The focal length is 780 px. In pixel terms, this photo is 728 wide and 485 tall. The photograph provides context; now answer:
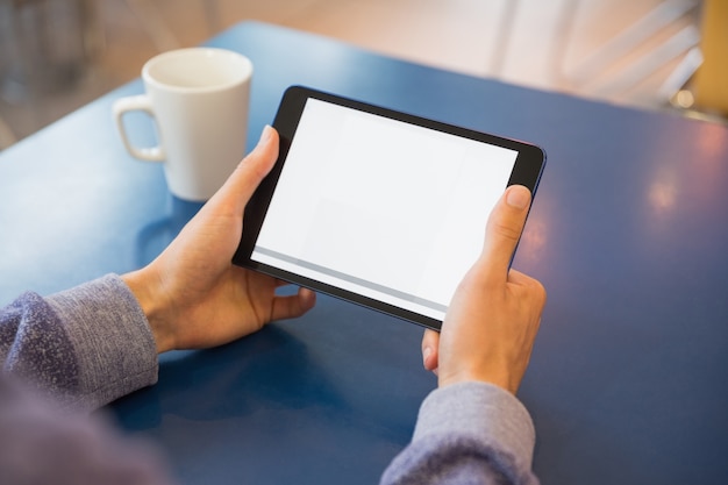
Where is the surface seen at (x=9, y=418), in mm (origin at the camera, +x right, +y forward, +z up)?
(-107, 235, -53)

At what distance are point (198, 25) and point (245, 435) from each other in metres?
2.64

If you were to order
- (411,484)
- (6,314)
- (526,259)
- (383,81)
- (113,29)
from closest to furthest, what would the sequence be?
(411,484), (6,314), (526,259), (383,81), (113,29)

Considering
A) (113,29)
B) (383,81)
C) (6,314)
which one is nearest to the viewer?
(6,314)

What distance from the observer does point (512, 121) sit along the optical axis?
1.08 m

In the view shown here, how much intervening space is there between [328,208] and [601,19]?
2.83 m

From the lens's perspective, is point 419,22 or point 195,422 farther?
point 419,22

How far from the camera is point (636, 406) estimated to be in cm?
69

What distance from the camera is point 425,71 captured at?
1194 mm

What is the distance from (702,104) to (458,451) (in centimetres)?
146

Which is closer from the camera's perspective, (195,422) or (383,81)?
(195,422)

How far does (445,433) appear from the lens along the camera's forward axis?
1.72 feet

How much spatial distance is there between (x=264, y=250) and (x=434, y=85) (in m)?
0.52

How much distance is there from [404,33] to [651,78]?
0.94m

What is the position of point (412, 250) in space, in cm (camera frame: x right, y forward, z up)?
(4, 71, -1)

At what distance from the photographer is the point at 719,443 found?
66 cm

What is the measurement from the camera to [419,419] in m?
0.58

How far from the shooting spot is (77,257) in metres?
0.81

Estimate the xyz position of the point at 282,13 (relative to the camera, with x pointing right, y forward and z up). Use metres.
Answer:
(-0.33, 3.15, 0.92)

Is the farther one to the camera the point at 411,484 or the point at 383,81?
the point at 383,81

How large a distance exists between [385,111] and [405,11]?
262cm

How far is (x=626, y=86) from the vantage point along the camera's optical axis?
2.71 meters

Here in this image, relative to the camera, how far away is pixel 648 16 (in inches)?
119
